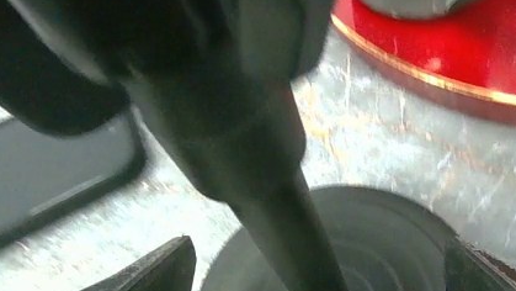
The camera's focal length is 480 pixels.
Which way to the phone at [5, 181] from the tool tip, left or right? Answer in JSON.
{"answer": "left"}
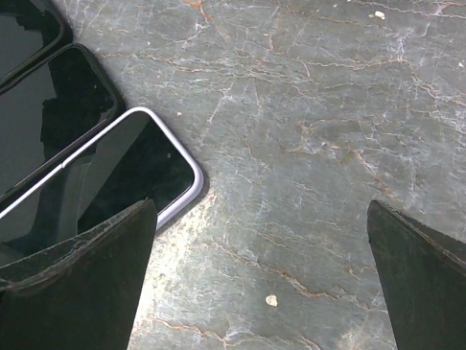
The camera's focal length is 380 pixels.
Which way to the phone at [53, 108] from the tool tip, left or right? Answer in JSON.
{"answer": "left"}
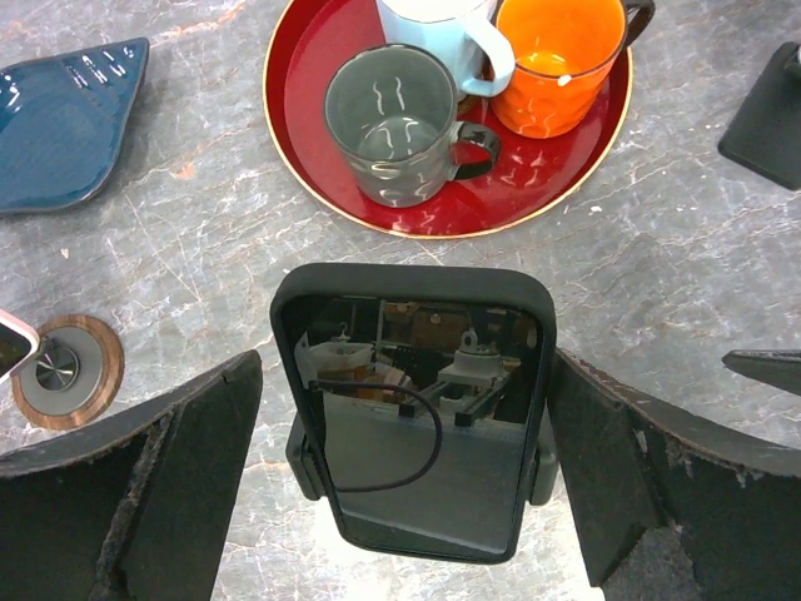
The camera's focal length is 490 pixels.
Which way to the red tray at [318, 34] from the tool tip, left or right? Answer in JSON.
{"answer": "left"}
